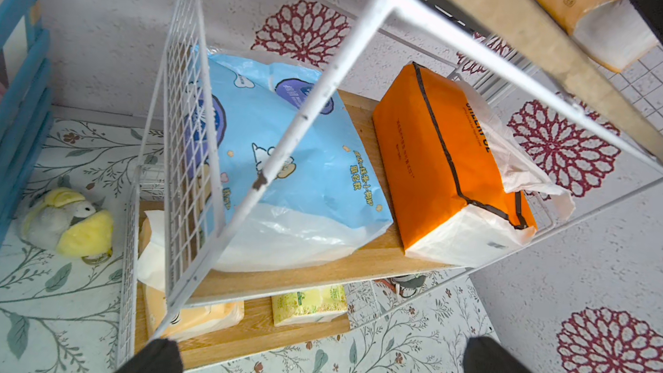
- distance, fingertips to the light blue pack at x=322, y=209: 0.081m.
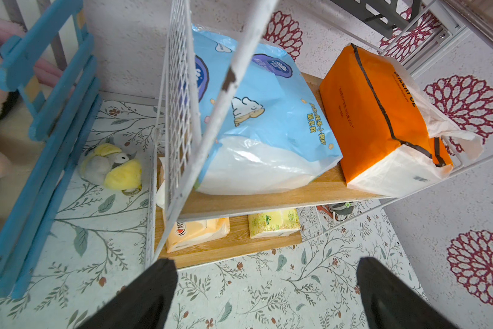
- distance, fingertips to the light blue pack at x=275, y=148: 0.062m.
